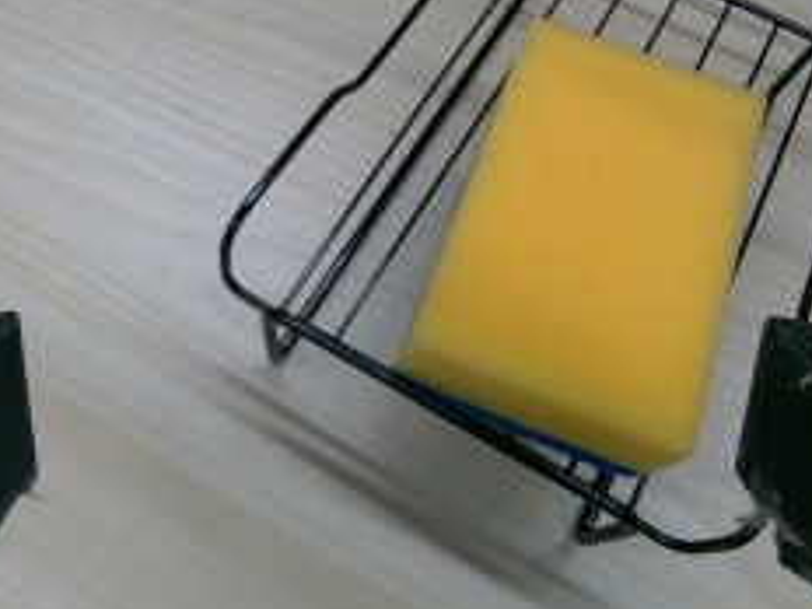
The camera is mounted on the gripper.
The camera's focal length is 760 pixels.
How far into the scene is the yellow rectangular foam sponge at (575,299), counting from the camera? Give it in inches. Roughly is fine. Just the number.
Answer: 7
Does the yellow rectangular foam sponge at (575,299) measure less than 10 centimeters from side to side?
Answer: Yes
